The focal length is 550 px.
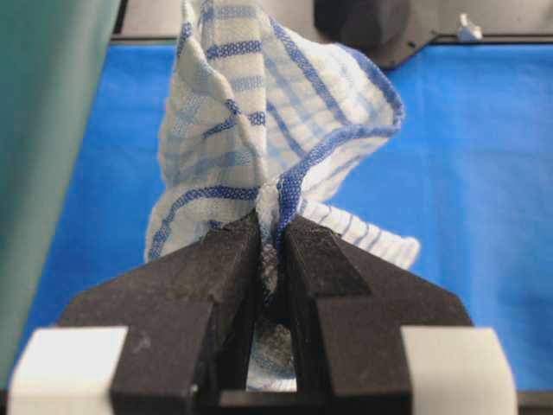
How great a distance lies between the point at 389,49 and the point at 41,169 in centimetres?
44.1

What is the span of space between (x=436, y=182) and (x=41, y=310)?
0.579 metres

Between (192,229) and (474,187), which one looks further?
(474,187)

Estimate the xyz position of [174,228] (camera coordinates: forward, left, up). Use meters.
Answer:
(0.144, 0.024, -0.007)

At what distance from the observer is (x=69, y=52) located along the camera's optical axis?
25.18 inches

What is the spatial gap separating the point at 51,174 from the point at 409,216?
40.4 cm

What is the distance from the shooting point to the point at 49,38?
599 millimetres

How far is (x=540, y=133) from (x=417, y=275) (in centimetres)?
61.5

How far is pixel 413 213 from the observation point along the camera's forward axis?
1.984 ft

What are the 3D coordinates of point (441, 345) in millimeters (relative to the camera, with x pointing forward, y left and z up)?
(87, -28, -22)

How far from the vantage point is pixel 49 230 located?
2.048 ft

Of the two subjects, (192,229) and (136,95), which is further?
(136,95)

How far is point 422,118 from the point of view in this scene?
0.664 metres

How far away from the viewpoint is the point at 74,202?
0.651 metres

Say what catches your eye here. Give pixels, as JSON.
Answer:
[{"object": "towel", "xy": [259, 130]}]

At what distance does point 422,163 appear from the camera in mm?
635

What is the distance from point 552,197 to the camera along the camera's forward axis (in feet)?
1.962

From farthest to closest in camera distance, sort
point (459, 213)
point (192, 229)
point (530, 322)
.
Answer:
point (459, 213) > point (192, 229) > point (530, 322)
